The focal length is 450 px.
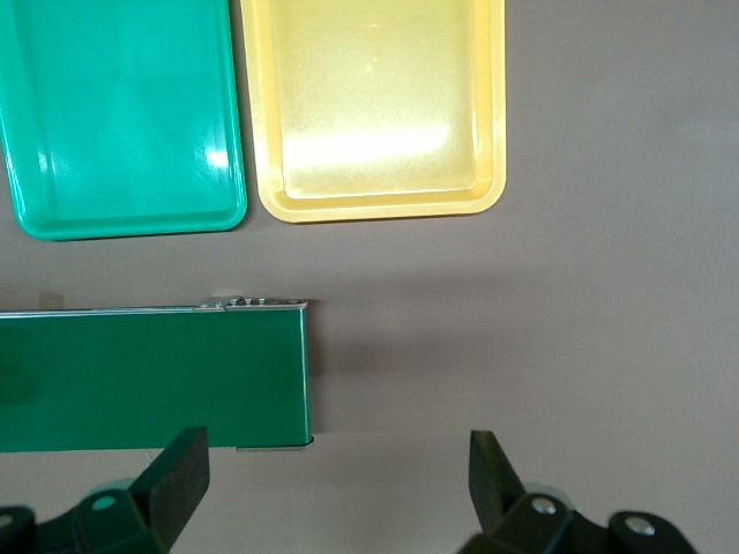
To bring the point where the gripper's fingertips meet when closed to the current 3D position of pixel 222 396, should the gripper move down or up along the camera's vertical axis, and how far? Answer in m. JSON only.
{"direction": "down", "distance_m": 0.063}

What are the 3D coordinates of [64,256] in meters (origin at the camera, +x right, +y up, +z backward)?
(-0.356, 0.026, -0.511)

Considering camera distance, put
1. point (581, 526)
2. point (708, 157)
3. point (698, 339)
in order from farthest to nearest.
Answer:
point (698, 339) → point (708, 157) → point (581, 526)

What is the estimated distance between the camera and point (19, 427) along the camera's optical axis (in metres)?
0.467

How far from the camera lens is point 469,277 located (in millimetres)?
516

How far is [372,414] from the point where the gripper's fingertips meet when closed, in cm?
39.2

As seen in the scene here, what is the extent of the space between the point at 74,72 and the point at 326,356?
41.7cm

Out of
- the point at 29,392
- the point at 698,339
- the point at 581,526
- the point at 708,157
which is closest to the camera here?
the point at 581,526

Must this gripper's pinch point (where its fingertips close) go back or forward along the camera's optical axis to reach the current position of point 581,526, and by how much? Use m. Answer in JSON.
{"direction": "back", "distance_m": 0.061}

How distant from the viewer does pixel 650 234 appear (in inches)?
20.05

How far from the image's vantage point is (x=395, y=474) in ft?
1.818

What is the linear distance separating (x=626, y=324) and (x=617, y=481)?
204mm

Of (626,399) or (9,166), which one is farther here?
(626,399)

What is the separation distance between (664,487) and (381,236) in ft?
1.570

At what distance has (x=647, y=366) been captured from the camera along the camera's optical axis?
534mm

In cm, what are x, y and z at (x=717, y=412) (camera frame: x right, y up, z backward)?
(42.4, -16.4, -54.4)

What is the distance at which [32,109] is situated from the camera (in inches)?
19.07

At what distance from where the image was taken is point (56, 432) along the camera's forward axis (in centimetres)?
46.8

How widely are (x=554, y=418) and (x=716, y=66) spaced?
0.433 meters

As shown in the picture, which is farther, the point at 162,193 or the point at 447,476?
the point at 447,476

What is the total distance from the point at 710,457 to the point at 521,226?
0.382 meters

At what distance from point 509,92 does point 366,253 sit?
9.25 inches

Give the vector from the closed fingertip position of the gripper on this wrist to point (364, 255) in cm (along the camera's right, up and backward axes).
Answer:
(0.2, 8.6, -34.8)

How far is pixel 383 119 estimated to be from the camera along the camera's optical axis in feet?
1.602

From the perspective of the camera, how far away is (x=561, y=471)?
0.555 meters

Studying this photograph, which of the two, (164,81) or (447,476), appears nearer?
(164,81)

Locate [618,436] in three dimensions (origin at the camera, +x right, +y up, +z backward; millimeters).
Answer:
(304, -196, -548)
